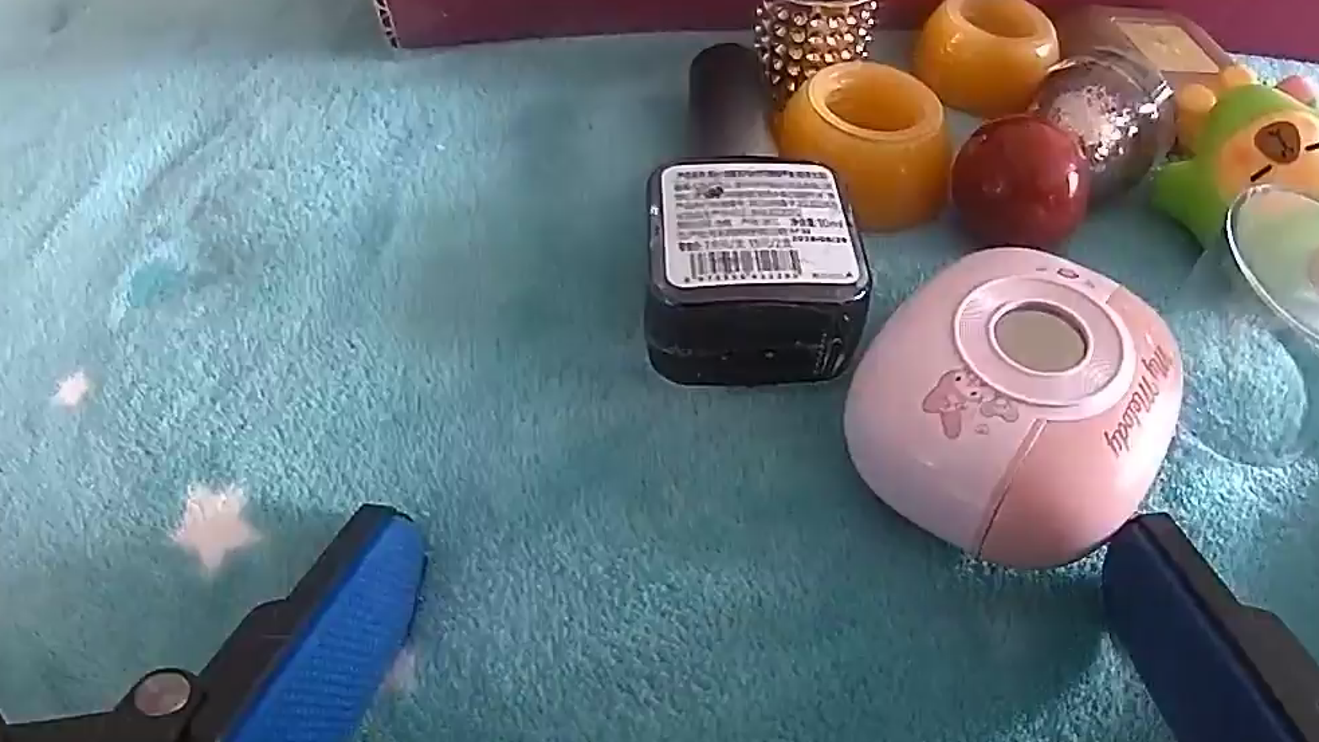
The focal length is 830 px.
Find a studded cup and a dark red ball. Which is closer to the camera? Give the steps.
Studded cup: pixel (817, 16), depth ≈ 16.4 cm
Dark red ball: pixel (1021, 183), depth ≈ 14.4 cm
Compare the depths: 14.4 < 16.4
Answer: dark red ball
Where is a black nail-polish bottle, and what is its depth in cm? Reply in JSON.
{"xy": [753, 263], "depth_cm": 12.5}
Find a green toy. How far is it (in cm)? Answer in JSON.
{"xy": [1264, 157], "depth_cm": 14.1}
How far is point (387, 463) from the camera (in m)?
0.12
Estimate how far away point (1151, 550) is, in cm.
9.5
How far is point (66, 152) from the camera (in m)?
0.16
